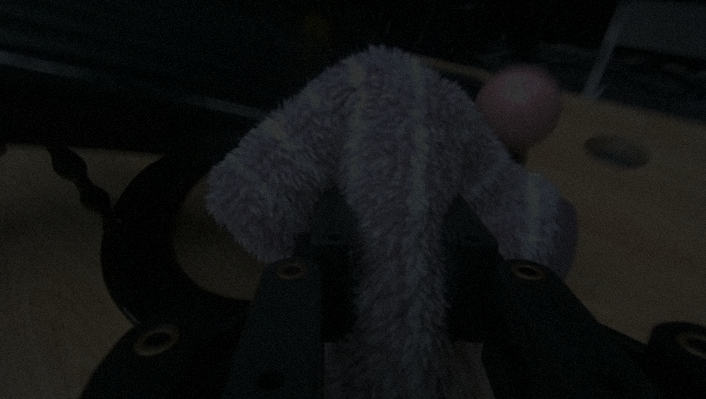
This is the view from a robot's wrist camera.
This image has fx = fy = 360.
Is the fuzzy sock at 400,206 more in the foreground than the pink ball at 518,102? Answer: yep
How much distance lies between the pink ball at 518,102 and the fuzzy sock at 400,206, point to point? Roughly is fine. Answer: Somewhere around 8 centimetres.
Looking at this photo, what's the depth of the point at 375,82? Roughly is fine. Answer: 10 centimetres, roughly.
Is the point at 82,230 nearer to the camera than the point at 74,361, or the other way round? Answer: Should be the point at 74,361.
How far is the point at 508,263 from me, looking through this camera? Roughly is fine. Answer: About 7 centimetres.
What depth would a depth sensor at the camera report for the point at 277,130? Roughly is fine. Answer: It's about 10 centimetres away.
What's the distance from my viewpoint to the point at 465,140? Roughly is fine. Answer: 10 centimetres from the camera.
